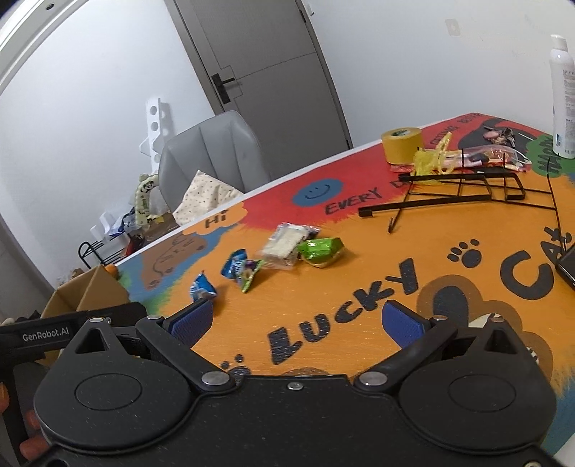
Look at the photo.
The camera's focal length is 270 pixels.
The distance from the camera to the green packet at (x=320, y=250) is 30.9 centimeters.
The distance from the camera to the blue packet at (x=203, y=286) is 33.5 centimeters.
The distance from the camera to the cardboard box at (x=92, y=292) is 30.1 centimeters.
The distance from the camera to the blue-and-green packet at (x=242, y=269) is 34.1 centimeters.
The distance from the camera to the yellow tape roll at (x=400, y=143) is 43.6 centimeters.
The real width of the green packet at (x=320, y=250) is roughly 3.5 centimeters.
